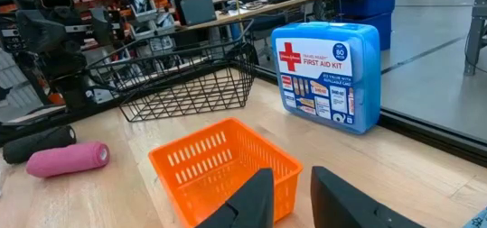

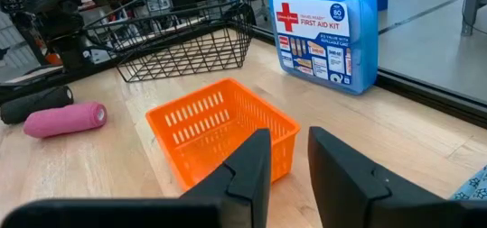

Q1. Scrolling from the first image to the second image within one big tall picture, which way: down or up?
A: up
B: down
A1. B: down

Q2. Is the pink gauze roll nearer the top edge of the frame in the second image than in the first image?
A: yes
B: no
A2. A: yes

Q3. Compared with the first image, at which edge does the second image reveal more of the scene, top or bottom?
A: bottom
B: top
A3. A: bottom

